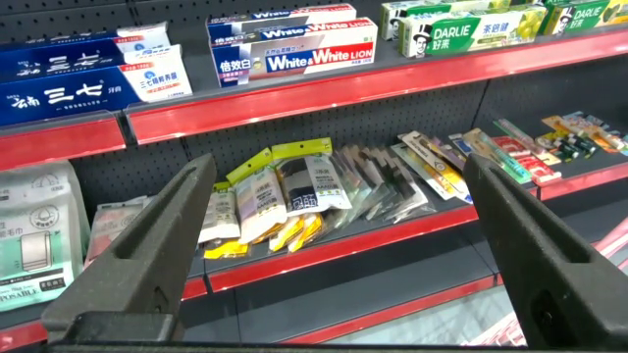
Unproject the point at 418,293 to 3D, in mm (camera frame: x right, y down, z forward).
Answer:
(321, 357, 1004)

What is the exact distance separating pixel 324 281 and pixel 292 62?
777 millimetres

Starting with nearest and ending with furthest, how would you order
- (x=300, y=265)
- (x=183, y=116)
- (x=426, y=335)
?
(x=183, y=116) < (x=300, y=265) < (x=426, y=335)

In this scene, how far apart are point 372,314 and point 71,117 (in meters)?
0.886

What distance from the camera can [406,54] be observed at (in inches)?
18.54

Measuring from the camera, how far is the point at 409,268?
1.056m

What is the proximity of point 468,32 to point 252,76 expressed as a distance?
314mm

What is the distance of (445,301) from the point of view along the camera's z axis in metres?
1.052

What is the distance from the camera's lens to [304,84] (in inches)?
17.02

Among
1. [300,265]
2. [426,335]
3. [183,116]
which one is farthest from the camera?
[426,335]

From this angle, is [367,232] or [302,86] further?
[367,232]

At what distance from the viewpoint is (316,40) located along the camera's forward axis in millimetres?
422

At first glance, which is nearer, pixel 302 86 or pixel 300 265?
pixel 302 86

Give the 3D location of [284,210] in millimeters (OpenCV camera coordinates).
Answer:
(-63, 71, 698)

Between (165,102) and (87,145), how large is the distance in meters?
0.107

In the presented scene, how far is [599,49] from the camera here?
53.8 cm

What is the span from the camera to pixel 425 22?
1.462 ft

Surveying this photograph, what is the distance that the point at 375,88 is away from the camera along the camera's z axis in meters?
0.460

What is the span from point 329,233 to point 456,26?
45.8 centimetres

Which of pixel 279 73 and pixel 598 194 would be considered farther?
pixel 598 194

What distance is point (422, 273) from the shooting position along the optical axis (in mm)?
1043

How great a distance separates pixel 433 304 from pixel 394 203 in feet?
1.574

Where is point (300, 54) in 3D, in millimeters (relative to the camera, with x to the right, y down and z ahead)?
(-17, -161, 428)
